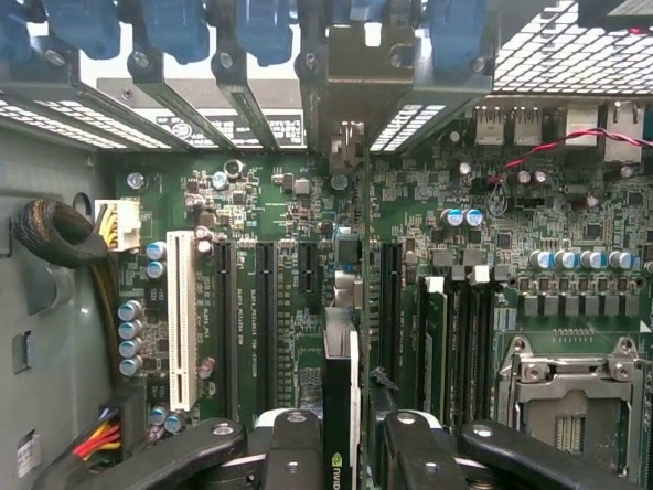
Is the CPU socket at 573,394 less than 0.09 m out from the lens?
No
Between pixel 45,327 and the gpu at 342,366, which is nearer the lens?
The gpu at 342,366
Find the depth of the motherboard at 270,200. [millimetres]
Around 215 mm
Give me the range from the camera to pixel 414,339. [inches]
Around 8.6 in
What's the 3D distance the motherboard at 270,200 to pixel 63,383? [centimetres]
Around 12.2 cm
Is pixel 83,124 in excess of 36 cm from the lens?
No
